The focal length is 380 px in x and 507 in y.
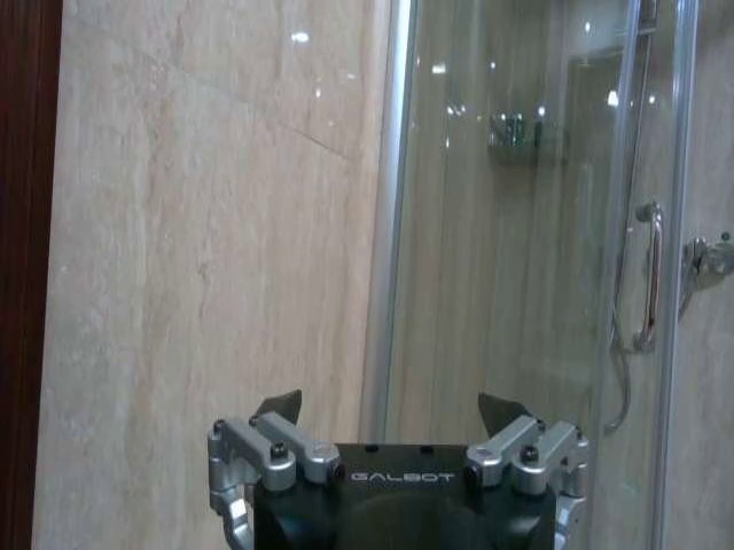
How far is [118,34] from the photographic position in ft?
1.143

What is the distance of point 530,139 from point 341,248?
0.342 metres

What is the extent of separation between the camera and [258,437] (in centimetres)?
13.3

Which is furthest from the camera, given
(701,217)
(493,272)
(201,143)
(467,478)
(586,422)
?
(701,217)

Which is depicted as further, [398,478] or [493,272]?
[493,272]

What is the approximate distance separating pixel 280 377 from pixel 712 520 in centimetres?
125.2

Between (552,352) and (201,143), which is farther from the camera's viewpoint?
(552,352)

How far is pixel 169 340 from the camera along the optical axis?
1.315 ft

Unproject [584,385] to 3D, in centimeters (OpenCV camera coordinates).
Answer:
(31.1, 11.6, 55.2)

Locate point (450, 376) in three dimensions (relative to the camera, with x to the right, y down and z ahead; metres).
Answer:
(0.134, 0.125, 0.655)

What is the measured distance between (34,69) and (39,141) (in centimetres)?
4.1

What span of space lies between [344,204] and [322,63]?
167 mm

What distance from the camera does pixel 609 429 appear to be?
0.532m

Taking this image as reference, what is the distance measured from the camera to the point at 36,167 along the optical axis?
0.291m

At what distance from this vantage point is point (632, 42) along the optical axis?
52.6 cm

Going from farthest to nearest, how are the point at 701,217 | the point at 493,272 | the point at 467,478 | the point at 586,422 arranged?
the point at 701,217 → the point at 493,272 → the point at 586,422 → the point at 467,478

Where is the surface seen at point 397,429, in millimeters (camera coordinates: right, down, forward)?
(44, 205, 692)

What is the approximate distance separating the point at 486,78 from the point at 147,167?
54.6 cm

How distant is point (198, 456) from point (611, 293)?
0.573 metres

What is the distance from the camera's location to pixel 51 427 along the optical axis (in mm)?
322

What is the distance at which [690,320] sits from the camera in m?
1.089

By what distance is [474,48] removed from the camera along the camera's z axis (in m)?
0.673

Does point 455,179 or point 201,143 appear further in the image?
point 455,179
